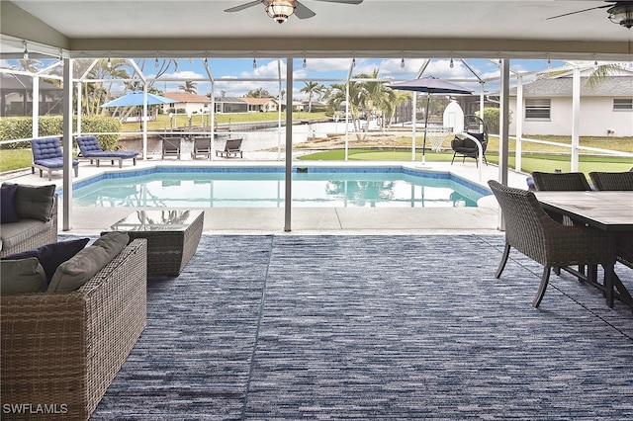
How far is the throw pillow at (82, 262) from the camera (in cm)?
279.1
